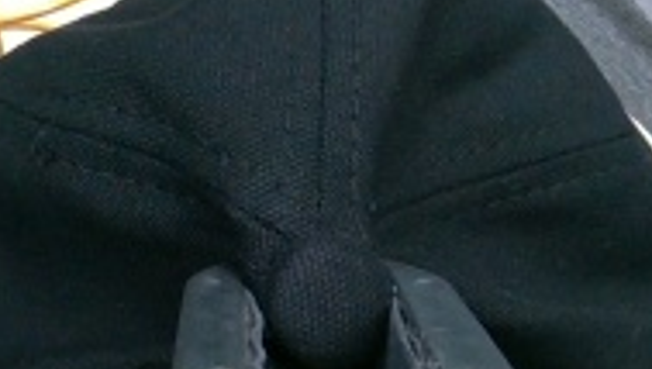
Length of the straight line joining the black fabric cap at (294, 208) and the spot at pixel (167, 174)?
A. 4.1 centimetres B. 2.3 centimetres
B. 2.3 centimetres
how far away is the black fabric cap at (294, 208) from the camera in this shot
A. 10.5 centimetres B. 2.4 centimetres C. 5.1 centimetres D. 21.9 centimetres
A. 10.5 centimetres
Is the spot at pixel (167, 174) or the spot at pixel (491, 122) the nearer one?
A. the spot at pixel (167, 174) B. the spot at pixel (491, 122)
A. the spot at pixel (167, 174)
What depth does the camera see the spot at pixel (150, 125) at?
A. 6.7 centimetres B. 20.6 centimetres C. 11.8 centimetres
C. 11.8 centimetres
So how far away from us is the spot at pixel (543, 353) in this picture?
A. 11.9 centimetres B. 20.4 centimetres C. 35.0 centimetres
A. 11.9 centimetres
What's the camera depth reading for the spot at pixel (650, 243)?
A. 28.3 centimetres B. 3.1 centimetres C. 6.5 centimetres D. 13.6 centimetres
D. 13.6 centimetres
